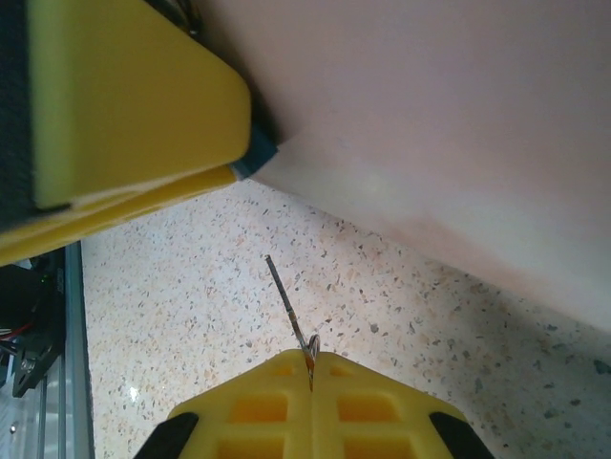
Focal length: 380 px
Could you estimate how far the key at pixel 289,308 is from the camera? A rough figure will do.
18 centimetres
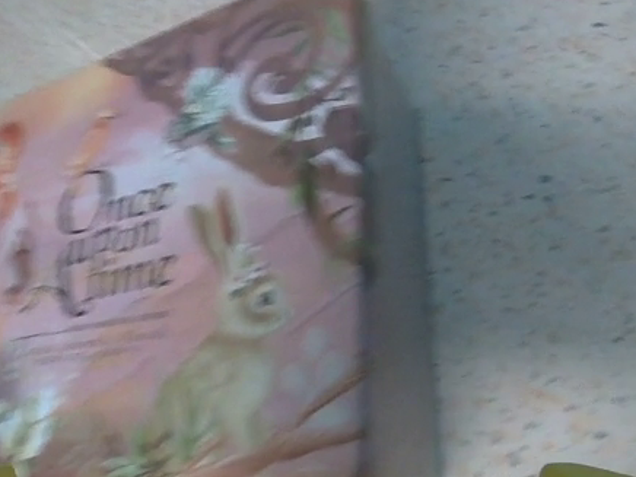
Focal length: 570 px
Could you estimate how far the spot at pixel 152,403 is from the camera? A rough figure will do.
16 centimetres
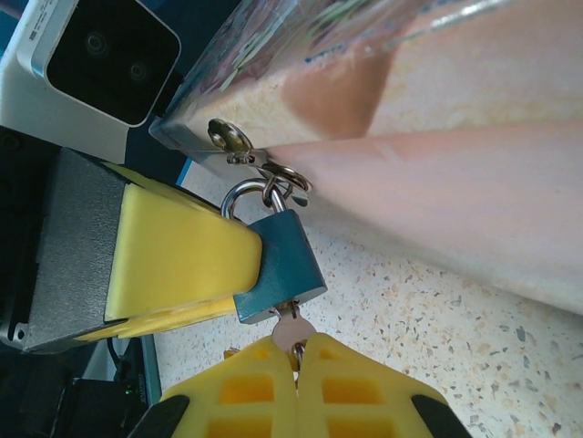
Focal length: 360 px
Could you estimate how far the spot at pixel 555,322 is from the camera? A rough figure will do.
12 centimetres
